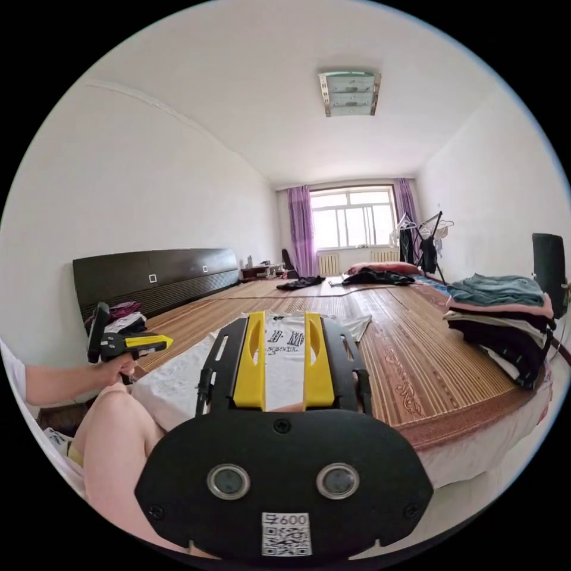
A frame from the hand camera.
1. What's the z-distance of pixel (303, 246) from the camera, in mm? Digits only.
5340
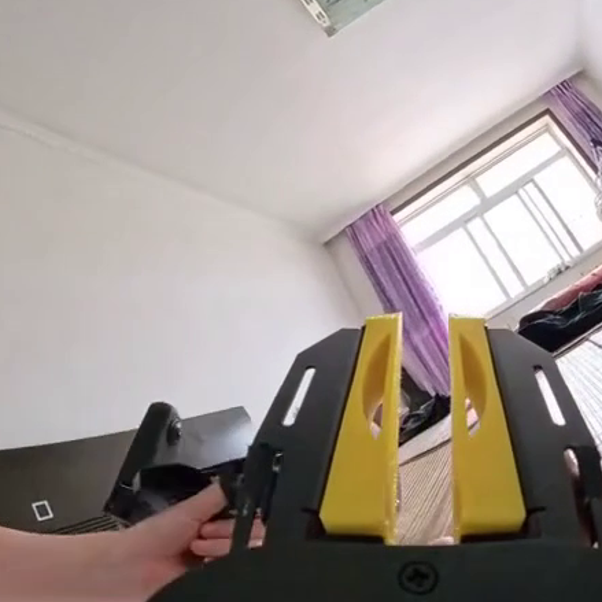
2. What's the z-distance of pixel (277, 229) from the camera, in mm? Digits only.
4999
